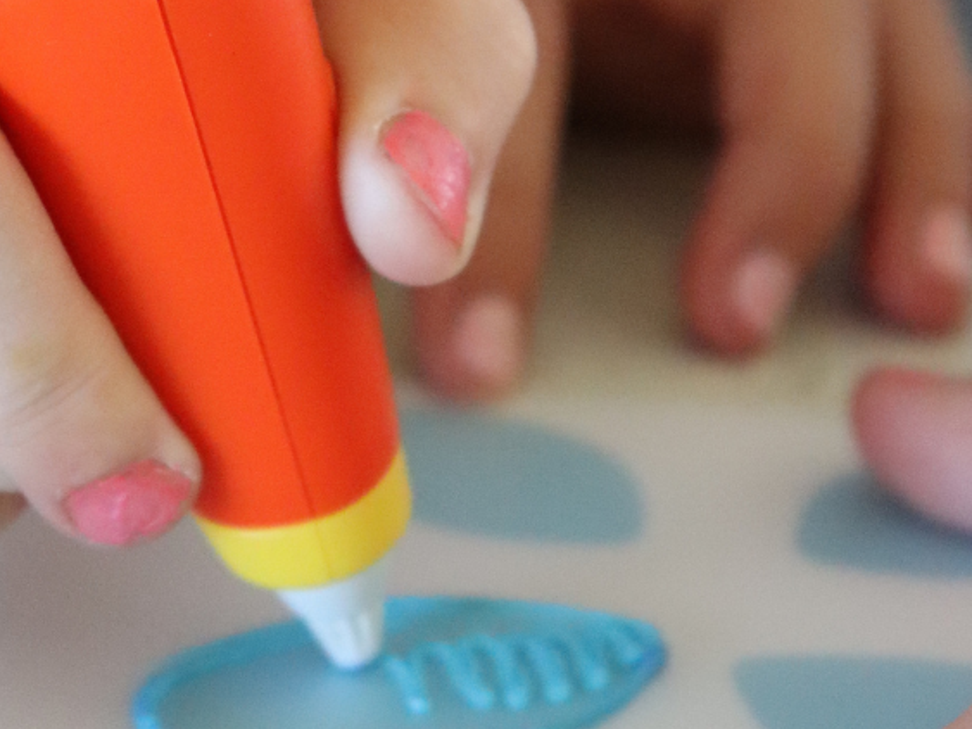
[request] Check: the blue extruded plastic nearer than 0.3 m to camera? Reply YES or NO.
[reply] YES
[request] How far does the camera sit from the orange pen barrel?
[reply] 0.19 m
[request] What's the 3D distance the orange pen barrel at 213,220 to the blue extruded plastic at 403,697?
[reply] 0.05 m
